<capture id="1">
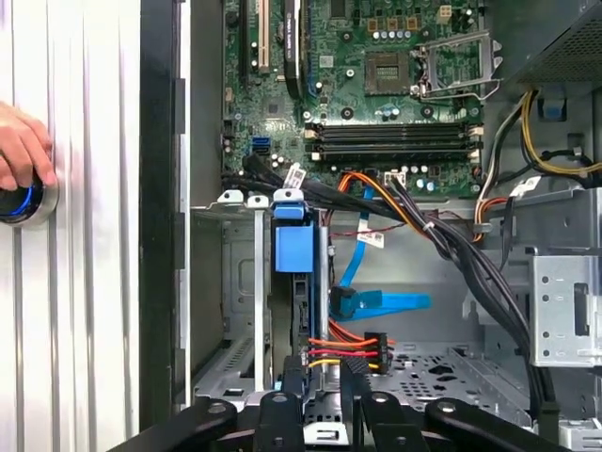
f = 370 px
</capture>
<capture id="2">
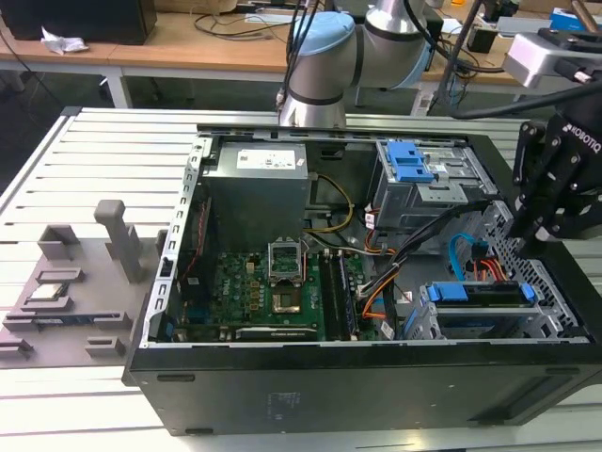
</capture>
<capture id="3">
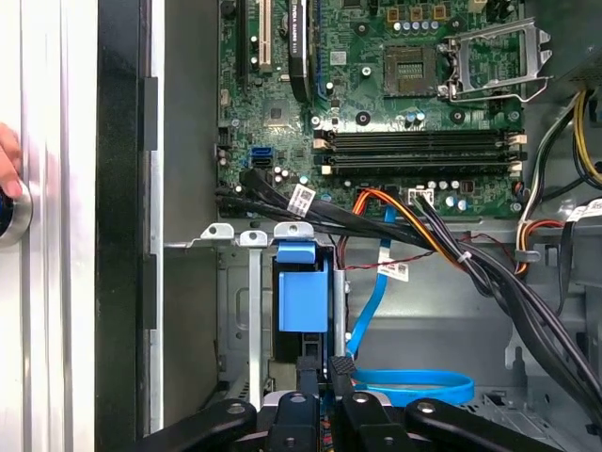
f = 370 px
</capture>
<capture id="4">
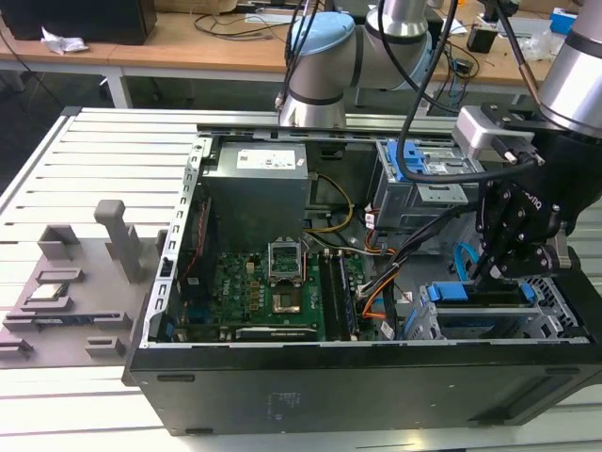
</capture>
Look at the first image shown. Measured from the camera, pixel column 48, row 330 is 39.6 centimeters away.
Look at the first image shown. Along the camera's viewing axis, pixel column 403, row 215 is 29.9 centimeters out.
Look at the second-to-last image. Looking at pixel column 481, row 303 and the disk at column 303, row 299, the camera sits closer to the disk at column 303, row 299.
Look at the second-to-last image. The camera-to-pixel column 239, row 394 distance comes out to 29.0 centimeters.
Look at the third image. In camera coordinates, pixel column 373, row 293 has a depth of 25.0 centimeters.
